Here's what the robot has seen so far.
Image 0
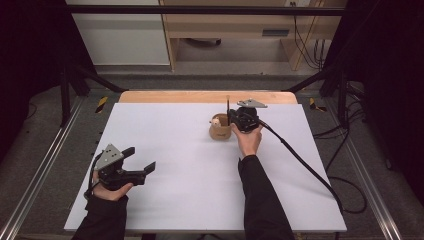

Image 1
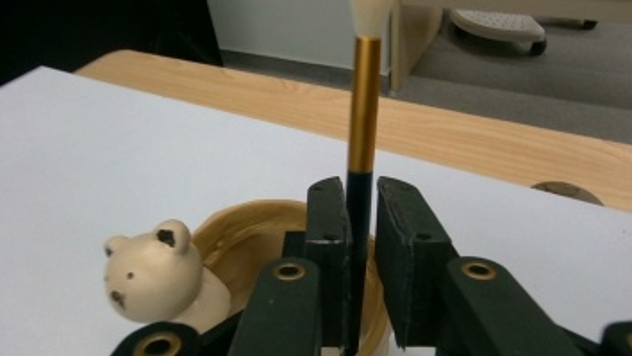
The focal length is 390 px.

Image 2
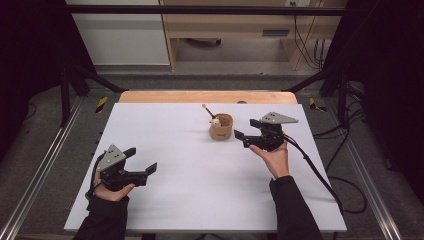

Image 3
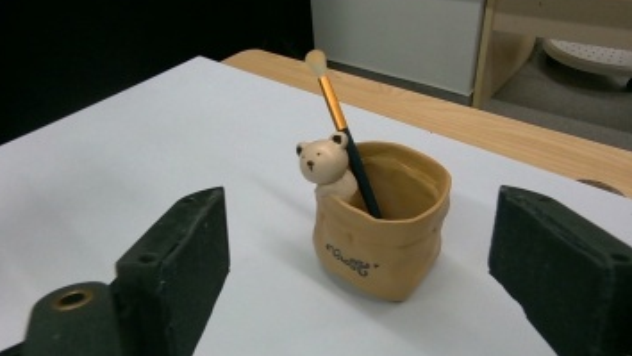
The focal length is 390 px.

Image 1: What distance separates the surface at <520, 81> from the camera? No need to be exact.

About 1462 millimetres

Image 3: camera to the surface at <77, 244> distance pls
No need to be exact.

About 320 millimetres

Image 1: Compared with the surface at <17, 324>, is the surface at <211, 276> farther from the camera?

No

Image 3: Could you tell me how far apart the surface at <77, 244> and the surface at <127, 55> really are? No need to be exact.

About 998 millimetres

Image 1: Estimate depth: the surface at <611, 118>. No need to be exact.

About 1247 millimetres

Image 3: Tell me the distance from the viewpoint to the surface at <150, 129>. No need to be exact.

About 456 millimetres

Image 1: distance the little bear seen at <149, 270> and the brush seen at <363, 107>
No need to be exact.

About 69 millimetres

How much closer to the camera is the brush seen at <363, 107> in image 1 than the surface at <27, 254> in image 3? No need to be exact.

234 millimetres

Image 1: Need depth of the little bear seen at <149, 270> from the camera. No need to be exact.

About 102 millimetres

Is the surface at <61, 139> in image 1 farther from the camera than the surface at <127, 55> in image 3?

No

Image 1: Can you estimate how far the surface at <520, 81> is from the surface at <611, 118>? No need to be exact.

About 337 millimetres

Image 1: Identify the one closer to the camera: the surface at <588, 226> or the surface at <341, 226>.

The surface at <341, 226>

